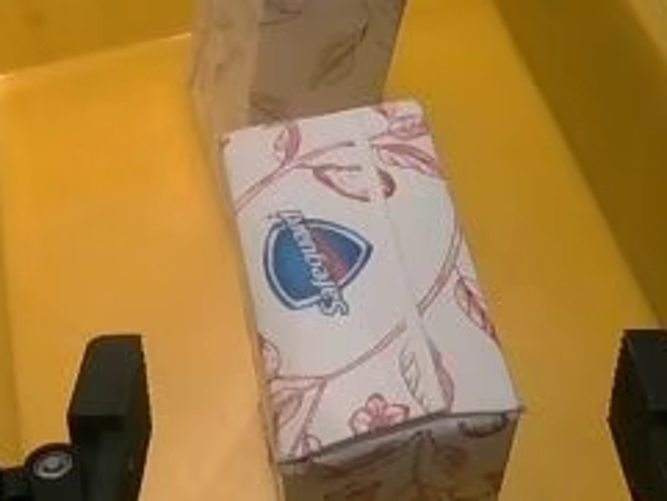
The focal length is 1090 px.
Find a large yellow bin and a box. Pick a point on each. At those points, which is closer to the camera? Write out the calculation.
Large yellow bin: pixel (42, 203), depth ≈ 29.7 cm
Box: pixel (386, 386), depth ≈ 14.8 cm
Depths: 14.8 < 29.7
Closer to the camera: box
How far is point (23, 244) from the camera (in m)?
0.290
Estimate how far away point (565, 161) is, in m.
0.299
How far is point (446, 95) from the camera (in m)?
0.316
